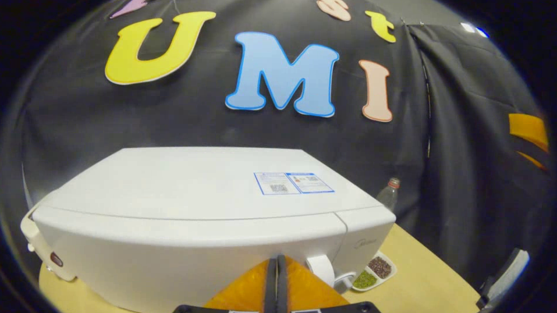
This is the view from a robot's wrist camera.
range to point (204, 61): 44.4 cm
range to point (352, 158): 66.4 cm
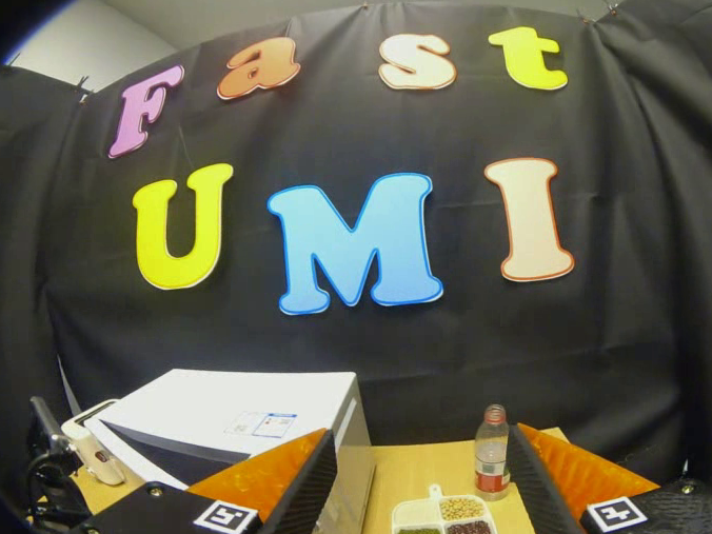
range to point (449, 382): 63.8 cm
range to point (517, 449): 11.0 cm
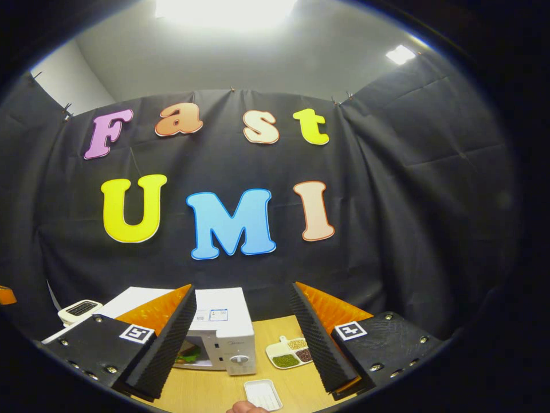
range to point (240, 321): 33.5 cm
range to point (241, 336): 27.9 cm
